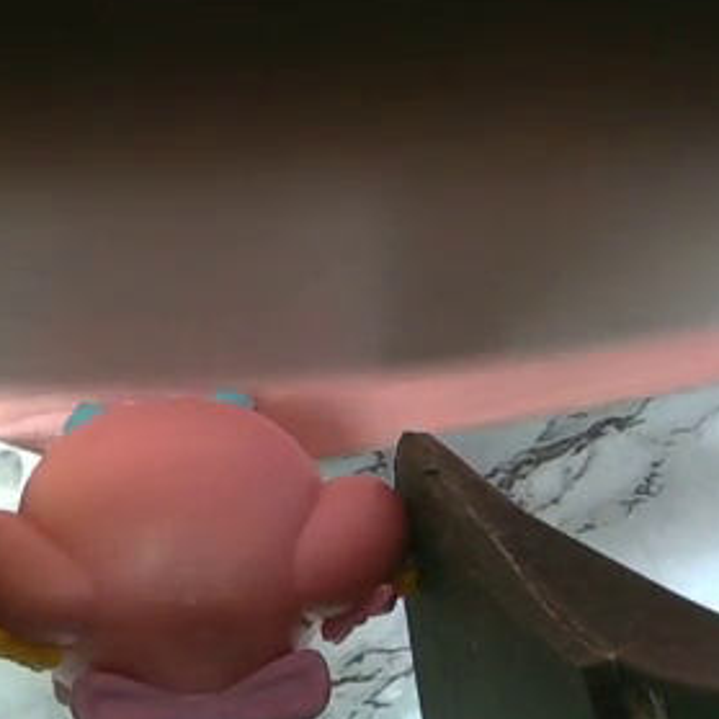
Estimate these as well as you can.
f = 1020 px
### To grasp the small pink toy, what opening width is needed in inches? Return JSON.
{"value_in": 1.9}

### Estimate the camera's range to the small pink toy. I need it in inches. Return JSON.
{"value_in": 4.7}

